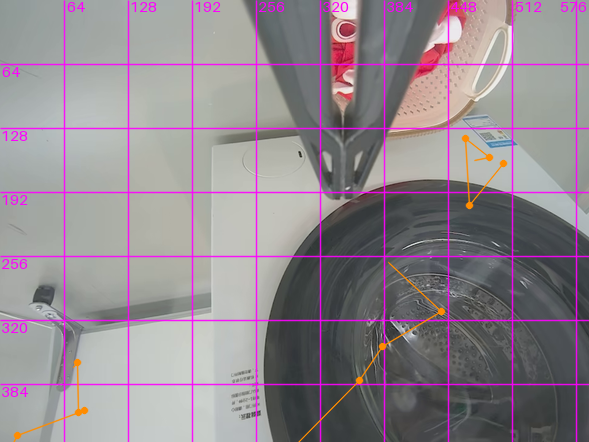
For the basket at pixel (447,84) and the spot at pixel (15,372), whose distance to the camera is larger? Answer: the spot at pixel (15,372)
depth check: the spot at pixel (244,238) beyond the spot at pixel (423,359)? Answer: yes
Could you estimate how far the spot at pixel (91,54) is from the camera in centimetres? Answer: 46.5 cm
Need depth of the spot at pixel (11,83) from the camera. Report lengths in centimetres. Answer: 48.1 cm
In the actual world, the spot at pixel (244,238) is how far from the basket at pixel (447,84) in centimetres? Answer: 43.2 cm
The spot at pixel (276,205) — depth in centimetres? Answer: 50.0 cm
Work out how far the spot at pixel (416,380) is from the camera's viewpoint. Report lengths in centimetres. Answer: 38.2 cm
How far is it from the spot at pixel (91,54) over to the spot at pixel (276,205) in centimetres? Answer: 35.9 cm
